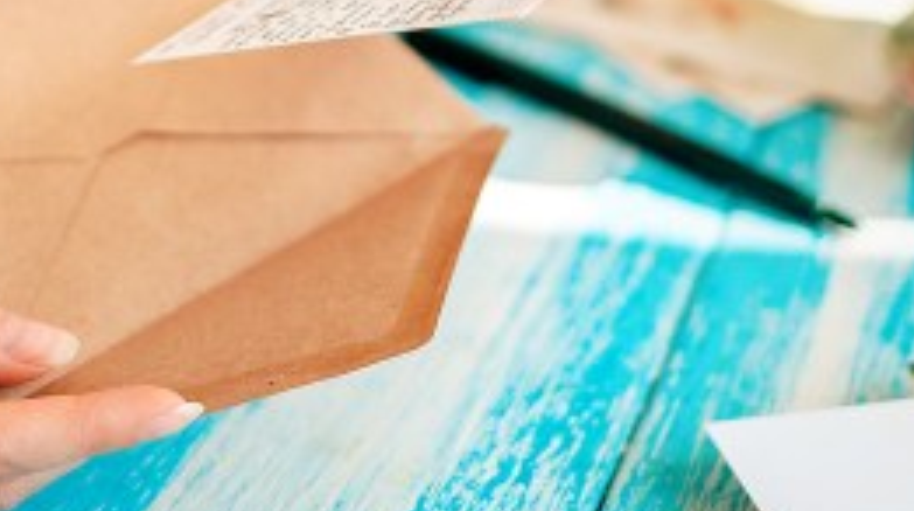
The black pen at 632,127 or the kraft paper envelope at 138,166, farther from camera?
black pen
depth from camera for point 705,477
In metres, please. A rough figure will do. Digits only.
0.57
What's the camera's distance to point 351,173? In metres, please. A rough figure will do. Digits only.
0.61
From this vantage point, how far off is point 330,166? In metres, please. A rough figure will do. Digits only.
0.61
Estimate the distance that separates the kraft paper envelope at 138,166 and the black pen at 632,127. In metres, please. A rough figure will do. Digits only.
0.16
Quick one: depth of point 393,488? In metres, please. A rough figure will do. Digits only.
0.57
